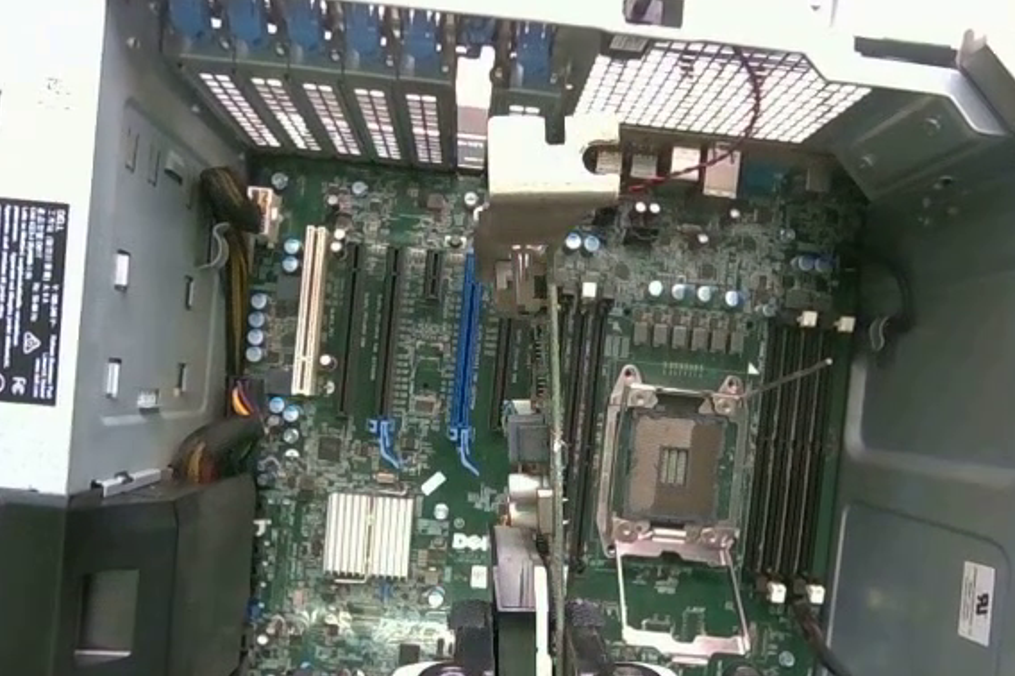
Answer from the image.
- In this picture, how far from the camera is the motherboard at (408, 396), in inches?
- The camera is 14.6 in from the motherboard at (408, 396).
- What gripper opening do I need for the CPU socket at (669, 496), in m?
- Maybe 0.077 m.
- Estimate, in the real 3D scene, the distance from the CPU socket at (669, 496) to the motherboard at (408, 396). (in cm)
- It comes to 14.8 cm.
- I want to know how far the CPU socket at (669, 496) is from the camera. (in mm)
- Roughly 374 mm from the viewpoint.
